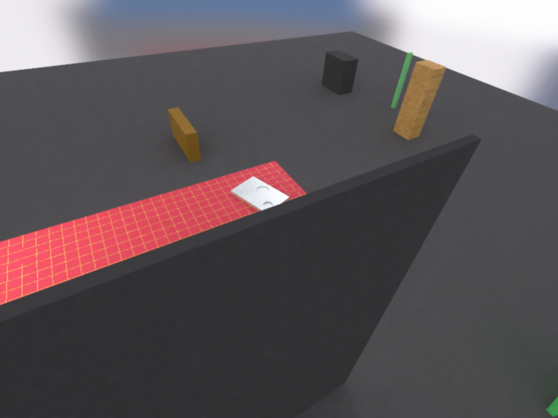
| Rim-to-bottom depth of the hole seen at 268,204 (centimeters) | 0.6 |
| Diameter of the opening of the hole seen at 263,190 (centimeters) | 5.1 |
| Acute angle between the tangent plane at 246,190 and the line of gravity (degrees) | 90 |
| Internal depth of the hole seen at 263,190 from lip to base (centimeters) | 0.4 |
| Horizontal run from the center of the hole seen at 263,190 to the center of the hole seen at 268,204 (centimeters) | 8.1 |
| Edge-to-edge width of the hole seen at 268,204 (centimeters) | 3.6 |
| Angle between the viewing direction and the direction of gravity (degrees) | 47 |
